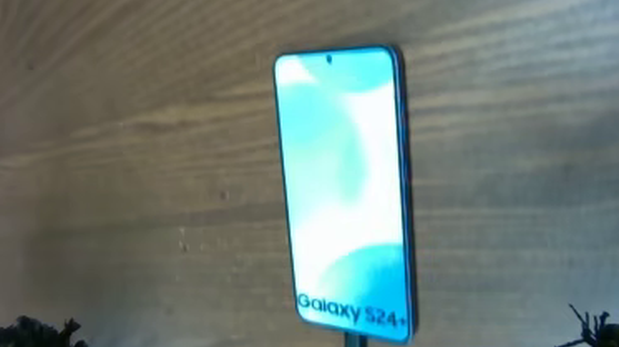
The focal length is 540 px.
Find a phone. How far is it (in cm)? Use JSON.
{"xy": [341, 87], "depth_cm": 27.9}
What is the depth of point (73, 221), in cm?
44.0
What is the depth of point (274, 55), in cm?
30.7
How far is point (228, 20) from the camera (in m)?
0.32
